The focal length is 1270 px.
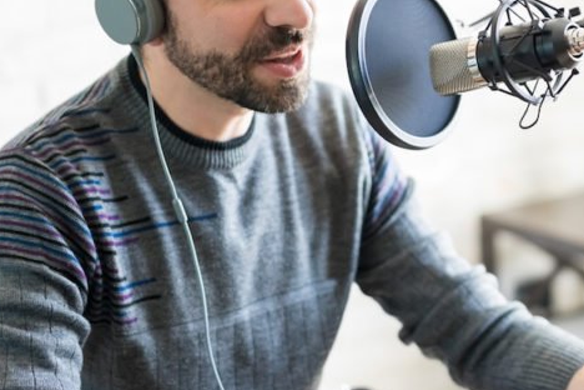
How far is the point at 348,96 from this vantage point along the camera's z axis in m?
1.60

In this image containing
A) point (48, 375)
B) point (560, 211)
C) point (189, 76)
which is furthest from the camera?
point (560, 211)

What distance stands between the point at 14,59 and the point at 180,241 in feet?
2.96

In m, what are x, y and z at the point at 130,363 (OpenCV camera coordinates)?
(-0.17, 0.18, 1.36)

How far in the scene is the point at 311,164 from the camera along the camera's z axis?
1513 millimetres

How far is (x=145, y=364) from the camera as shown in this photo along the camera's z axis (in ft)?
4.46

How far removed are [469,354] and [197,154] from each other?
0.38m

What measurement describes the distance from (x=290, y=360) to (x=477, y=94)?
1.24 m

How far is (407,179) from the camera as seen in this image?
1556 mm

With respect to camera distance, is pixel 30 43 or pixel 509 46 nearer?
pixel 509 46

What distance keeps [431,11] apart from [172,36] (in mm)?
359

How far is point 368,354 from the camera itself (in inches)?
100

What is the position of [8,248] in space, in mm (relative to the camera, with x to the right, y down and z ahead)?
(-268, 50, 1225)

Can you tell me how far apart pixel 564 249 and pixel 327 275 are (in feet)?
3.45

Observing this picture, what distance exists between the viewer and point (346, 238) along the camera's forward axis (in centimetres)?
151

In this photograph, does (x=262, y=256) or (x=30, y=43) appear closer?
(x=262, y=256)

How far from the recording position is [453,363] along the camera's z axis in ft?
4.77

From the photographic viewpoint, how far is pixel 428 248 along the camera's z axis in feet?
4.98

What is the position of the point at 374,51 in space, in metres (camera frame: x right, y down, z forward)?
(0.07, -0.12, 1.06)

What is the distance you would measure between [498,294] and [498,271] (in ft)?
3.94

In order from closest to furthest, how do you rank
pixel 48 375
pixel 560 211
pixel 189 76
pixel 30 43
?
pixel 48 375 < pixel 189 76 < pixel 30 43 < pixel 560 211

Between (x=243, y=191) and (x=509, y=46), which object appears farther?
(x=243, y=191)

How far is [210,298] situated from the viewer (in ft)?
4.59
